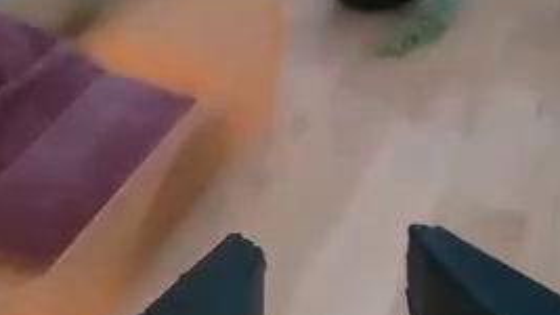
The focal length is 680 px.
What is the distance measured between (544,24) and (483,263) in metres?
0.458

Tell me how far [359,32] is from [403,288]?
22.6 centimetres

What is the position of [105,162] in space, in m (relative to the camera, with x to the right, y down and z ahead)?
(-0.090, 0.003, 0.350)

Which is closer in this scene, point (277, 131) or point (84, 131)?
point (84, 131)

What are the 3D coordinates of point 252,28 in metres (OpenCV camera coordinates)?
(-0.018, -0.083, 0.433)

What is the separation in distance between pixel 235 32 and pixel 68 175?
0.152 m

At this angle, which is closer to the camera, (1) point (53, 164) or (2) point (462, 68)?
(1) point (53, 164)

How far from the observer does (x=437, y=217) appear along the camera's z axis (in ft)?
1.222

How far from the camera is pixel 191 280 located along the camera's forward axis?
8.5cm

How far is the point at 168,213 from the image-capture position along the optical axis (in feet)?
1.190

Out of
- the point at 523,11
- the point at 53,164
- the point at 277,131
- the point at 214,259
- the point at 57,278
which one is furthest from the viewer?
the point at 523,11

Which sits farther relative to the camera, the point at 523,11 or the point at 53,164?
the point at 523,11

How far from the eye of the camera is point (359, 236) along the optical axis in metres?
0.367

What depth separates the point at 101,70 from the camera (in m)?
0.400

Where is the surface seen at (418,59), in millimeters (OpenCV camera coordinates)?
(97, -69, 476)

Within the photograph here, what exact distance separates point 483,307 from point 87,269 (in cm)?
25.5

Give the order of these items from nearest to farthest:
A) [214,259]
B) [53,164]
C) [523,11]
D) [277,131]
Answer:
[214,259], [53,164], [277,131], [523,11]

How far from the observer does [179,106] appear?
1.204ft

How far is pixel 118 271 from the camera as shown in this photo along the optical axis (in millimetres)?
334

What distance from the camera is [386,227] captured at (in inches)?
14.54

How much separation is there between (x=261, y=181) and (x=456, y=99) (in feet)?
0.470

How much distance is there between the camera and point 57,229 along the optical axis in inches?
13.59

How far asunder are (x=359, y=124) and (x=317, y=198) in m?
0.068
